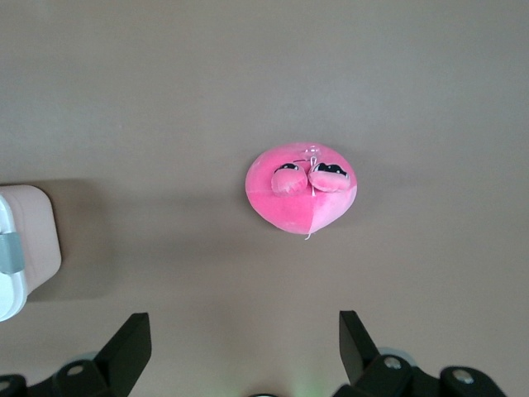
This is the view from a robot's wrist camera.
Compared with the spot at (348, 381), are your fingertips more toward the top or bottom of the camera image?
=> top
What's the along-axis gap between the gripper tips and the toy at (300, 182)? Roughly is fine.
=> 27 cm
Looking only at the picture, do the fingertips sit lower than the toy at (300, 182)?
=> yes
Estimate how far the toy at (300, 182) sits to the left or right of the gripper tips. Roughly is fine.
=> 6 cm to the right
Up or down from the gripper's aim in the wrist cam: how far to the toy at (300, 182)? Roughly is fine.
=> 5 cm up
